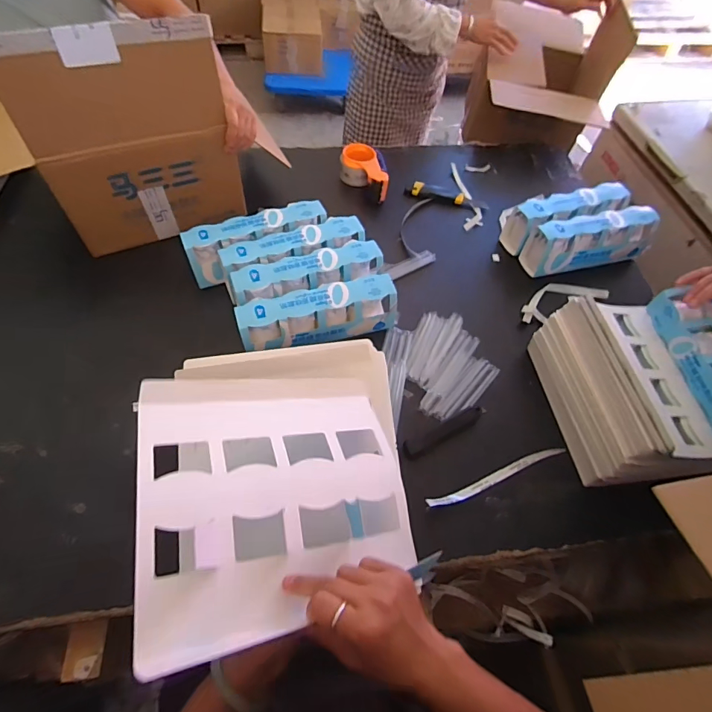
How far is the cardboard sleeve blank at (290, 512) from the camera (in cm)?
43.8
